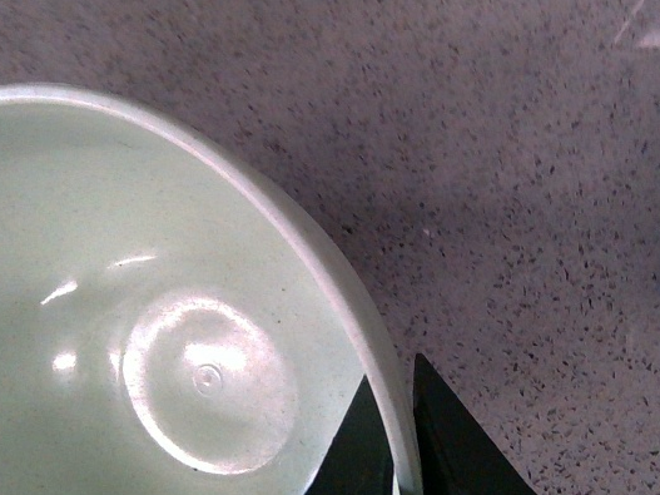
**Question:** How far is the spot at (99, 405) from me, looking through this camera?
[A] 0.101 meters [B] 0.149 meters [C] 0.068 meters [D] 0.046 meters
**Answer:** B

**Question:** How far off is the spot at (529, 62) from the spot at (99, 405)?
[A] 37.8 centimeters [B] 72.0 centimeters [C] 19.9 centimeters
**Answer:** C

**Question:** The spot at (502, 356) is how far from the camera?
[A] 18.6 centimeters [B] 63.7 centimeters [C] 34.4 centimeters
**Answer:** A

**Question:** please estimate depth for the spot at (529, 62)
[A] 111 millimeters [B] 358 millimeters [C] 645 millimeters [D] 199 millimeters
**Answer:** D

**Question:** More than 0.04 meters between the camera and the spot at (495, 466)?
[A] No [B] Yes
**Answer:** B

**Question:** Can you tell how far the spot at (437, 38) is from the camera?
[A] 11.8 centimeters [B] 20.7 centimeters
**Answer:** B

